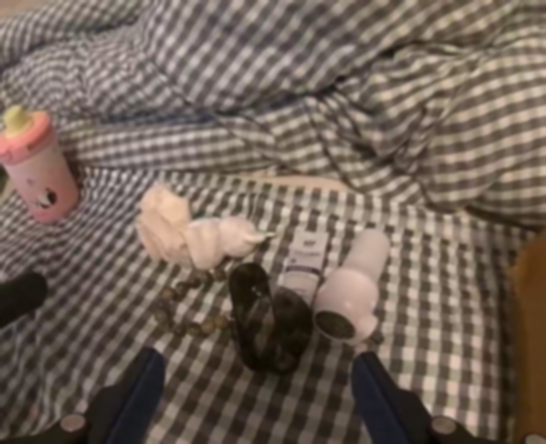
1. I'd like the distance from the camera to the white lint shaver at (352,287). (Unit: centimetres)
23.6 centimeters
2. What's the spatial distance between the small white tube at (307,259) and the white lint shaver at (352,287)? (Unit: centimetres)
7.1 centimeters
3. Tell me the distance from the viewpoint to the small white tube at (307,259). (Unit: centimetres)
30.1 centimeters
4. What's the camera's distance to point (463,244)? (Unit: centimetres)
29.4 centimeters
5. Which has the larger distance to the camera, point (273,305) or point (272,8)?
point (272,8)
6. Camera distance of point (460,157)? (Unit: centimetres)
28.5 centimeters
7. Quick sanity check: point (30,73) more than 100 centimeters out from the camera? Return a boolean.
false
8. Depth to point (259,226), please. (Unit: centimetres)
33.8 centimeters
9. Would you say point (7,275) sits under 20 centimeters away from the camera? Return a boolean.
false
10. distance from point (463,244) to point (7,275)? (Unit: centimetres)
49.0 centimeters
